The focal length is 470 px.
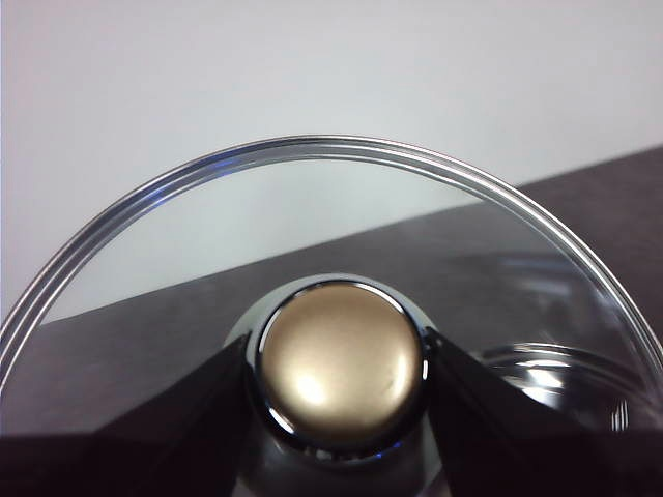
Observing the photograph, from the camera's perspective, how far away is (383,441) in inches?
3.79

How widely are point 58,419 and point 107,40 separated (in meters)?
0.535

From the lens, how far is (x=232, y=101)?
2.371ft

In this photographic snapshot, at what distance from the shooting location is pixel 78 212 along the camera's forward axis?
30.64 inches

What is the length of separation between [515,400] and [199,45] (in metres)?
0.705

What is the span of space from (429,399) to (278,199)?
70.7 centimetres

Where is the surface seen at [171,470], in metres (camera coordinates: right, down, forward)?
(-0.028, 0.036, 0.078)

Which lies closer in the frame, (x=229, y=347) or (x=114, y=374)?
(x=229, y=347)

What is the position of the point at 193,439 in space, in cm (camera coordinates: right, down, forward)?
(-2.8, 3.6, 9.0)

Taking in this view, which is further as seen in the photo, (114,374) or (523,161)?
(523,161)

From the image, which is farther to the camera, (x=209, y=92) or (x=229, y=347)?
(x=209, y=92)

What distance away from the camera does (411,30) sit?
70.2cm

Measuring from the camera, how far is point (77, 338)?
2.622 feet

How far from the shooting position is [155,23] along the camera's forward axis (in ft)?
2.142

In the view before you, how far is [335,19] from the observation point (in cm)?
68.0

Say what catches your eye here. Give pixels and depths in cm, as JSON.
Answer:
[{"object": "pale wall", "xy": [312, 62], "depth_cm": 70.7}]

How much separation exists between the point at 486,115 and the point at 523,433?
77.7cm

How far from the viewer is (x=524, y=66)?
75.3cm
